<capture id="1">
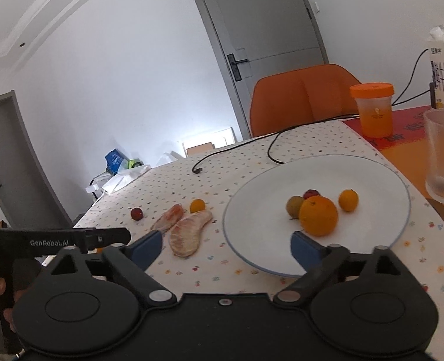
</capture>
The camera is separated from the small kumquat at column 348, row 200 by 8.4 in.
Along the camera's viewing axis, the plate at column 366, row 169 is 9.2 in out.
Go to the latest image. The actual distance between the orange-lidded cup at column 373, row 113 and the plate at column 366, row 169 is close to 8.0 in.
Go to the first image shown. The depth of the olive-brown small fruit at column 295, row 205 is 9.3 in.
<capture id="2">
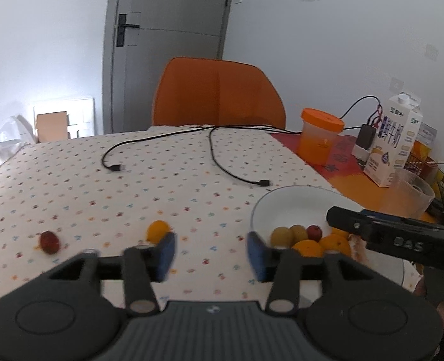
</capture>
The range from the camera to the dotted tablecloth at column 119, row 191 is 12.3 in.
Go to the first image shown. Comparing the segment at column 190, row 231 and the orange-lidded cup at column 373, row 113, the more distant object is the orange-lidded cup.
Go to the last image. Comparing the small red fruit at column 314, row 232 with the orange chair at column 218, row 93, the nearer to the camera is the small red fruit.
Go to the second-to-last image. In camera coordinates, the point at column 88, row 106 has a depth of 72.4 in.
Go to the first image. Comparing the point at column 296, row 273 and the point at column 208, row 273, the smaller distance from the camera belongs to the point at column 296, row 273.
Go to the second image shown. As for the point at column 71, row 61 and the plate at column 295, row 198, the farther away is the point at column 71, row 61.
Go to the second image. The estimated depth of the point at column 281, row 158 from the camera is 19.3 in.
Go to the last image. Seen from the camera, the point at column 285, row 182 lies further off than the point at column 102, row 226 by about 6.1 in.
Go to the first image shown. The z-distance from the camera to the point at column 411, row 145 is 11.6 in.
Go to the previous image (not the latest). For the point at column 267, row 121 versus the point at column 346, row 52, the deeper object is the point at column 346, row 52.
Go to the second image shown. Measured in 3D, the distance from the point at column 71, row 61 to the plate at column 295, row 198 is 63.7 in.
